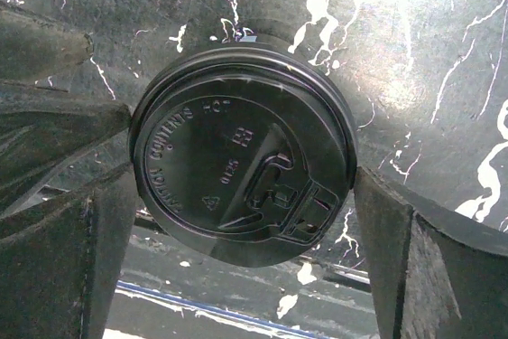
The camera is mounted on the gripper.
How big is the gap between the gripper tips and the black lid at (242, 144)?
0.7 in

